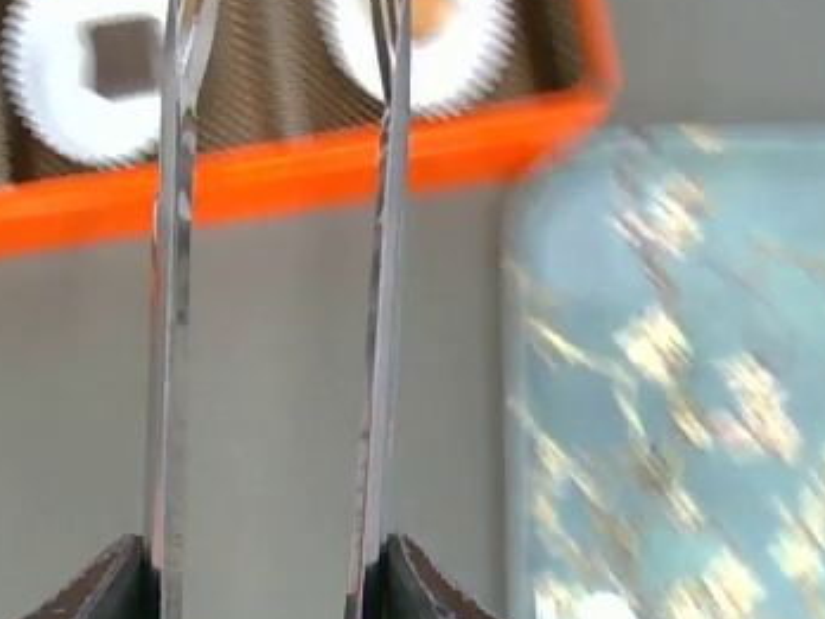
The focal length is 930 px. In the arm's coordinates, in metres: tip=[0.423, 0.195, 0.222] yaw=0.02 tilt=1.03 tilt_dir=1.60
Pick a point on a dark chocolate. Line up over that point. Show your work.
Dark chocolate: at (122, 41)
Spot straight below the gripper: (280, 568)
Offset right in the picture ≈ -0.059 m
Offset up in the picture ≈ 0.194 m
Picture right, in the arm's axes = (cos(yaw), sin(yaw)) = (cos(0.02), sin(0.02)) = (1.000, 0.020)
Picture up, in the arm's axes = (-sin(yaw), cos(yaw)) = (-0.020, 1.000)
Move = offset right × picture right + offset up × picture up = -0.059 × (1.000, 0.020) + 0.194 × (-0.020, 1.000) = (-0.063, 0.193) m
New position = tip + move = (0.423, 0.195) + (-0.063, 0.193) = (0.360, 0.388) m
Length of the move = √((-0.063)² + 0.193²) = 0.203 m
Lined up before moving (within 0.02 m)? 0.203 ≥ 0.02, so no
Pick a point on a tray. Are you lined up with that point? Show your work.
Tray: at (774, 335)
Spot straight below the gripper: (280, 568)
Offset right in the picture ≈ 0.188 m
Offset up in the picture ≈ 0.087 m
Picture right, in the arm's axes = (cos(yaw), sin(yaw)) = (cos(0.02), sin(0.02)) = (1.000, 0.020)
Picture up, in the arm's axes = (-sin(yaw), cos(yaw)) = (-0.020, 1.000)
Move = offset right × picture right + offset up × picture up = 0.188 × (1.000, 0.020) + 0.087 × (-0.020, 1.000) = (0.186, 0.091) m
New position = tip + move = (0.423, 0.195) + (0.186, 0.091) = (0.609, 0.286) m
Length of the move = √(0.186² + 0.091²) = 0.207 m
Lined up (within 0.02 m)? 0.207 ≥ 0.02, so no
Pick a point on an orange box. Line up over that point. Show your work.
Orange box: at (494, 141)
Spot straight below the gripper: (280, 568)
Offset right in the picture ≈ 0.075 m
Offset up in the picture ≈ 0.148 m
Picture right, in the arm's axes = (cos(yaw), sin(yaw)) = (cos(0.02), sin(0.02)) = (1.000, 0.020)
Picture up, in the arm's axes = (-sin(yaw), cos(yaw)) = (-0.020, 1.000)
Move = offset right × picture right + offset up × picture up = 0.075 × (1.000, 0.020) + 0.148 × (-0.020, 1.000) = (0.072, 0.149) m
New position = tip + move = (0.423, 0.195) + (0.072, 0.149) = (0.495, 0.344) m
Length of the move = √(0.072² + 0.149²) = 0.165 m
Lined up before moving (within 0.02 m)? 0.165 ≥ 0.02, so no
